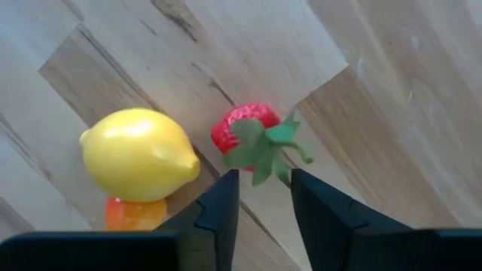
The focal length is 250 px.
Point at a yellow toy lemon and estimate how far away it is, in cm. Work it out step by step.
Location: (138, 153)
Edges: (94, 181), (182, 128)
Size in pixels = √((182 − 94)² + (181 − 128)²) = 103 px
Physical size ≈ 4.5 cm
Depth = focal length × physical size ÷ size in pixels = 250 × 4.5 ÷ 103 = 10.9 cm
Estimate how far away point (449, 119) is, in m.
0.116
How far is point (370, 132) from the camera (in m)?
0.123
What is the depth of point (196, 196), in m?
0.146
